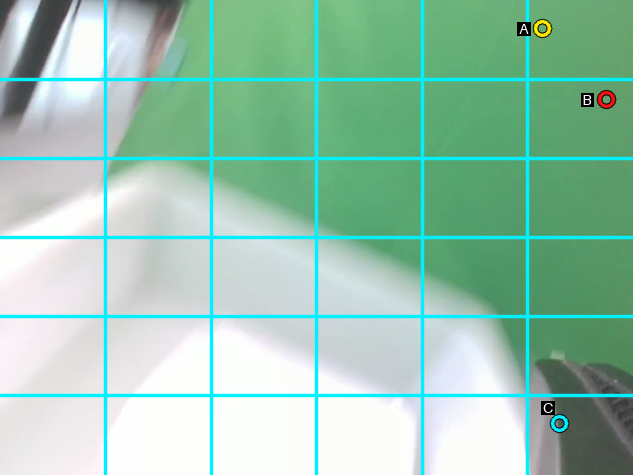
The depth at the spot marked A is 48.6 cm.
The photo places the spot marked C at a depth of 8.8 cm.
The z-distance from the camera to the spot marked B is 49.0 cm.
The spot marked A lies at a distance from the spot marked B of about 8.1 cm.
